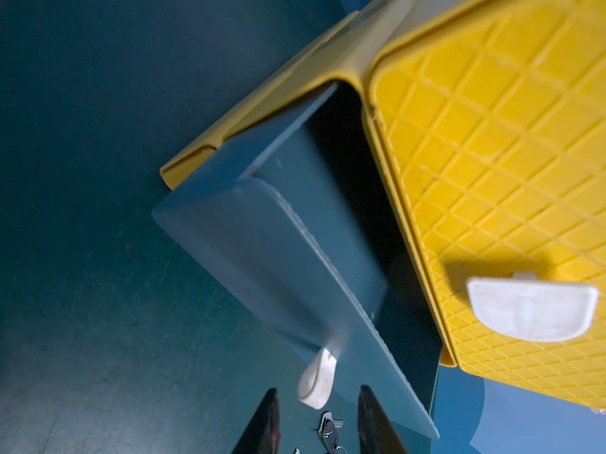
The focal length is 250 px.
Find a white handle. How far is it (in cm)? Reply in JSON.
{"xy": [315, 373], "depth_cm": 12.0}
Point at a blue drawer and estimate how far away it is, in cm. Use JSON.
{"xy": [275, 251], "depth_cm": 7.6}
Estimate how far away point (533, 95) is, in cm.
6.1
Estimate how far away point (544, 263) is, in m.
0.09
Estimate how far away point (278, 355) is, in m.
0.24
